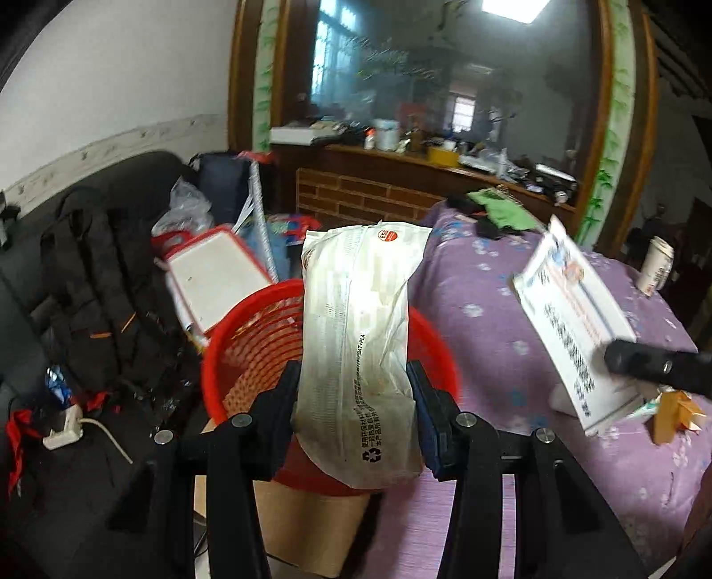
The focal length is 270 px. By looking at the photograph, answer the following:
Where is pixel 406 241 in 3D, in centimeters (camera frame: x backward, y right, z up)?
(-12.0, 2.3, 2.5)

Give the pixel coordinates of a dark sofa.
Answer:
(22, 278)

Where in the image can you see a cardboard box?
[307, 521]

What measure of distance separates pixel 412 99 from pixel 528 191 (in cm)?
55.7

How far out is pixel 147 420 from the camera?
0.441m

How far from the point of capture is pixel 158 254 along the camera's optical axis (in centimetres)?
66.6

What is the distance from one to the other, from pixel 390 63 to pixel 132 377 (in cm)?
133.1

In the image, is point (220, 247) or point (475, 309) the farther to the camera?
point (220, 247)

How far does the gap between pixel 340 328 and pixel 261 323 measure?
0.588 ft

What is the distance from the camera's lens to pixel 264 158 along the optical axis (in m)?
0.958

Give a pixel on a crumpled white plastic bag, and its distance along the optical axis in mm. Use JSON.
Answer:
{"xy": [356, 339], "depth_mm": 100}

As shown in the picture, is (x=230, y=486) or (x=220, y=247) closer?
(x=230, y=486)

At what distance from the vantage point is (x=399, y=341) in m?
0.106

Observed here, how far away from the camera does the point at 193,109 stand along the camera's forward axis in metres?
0.944

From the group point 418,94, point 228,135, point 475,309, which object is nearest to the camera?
point 475,309

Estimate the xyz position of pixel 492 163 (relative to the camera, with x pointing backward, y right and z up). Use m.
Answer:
(-0.779, 0.479, 0.458)

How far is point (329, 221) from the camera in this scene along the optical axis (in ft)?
3.540

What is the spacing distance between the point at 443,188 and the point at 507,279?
522 millimetres

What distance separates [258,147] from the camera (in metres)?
1.166

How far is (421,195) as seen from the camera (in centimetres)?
86.7

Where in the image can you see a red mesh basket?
[249,352]
